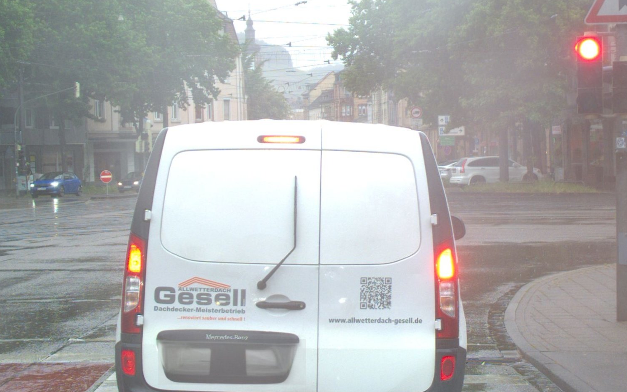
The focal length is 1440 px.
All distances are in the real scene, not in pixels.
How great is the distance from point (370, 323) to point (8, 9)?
7531 cm

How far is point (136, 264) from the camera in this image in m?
6.96

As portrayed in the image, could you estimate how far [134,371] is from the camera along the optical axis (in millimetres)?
6931

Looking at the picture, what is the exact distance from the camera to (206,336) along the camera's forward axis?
22.5ft

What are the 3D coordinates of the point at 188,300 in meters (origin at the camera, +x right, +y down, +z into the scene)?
(-0.60, 0.50, 6.92)

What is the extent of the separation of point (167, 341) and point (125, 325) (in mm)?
253

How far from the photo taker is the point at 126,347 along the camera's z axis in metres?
7.02

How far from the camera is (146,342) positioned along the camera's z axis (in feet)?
22.7

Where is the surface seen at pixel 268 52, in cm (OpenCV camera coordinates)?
(-21, -68, 681)

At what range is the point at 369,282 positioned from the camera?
682 cm

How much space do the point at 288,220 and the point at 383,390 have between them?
3.02ft

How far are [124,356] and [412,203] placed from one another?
5.11 feet

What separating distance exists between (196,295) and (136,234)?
1.35 feet

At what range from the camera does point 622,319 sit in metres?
15.0

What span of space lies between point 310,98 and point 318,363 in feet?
4.10

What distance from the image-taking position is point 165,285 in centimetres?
691

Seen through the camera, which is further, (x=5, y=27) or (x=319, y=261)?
(x=5, y=27)

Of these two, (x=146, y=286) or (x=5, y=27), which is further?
(x=5, y=27)

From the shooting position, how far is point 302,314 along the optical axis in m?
6.80

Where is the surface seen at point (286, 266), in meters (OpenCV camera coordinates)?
(-0.13, 0.33, 6.84)

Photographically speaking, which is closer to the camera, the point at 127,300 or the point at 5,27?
the point at 127,300
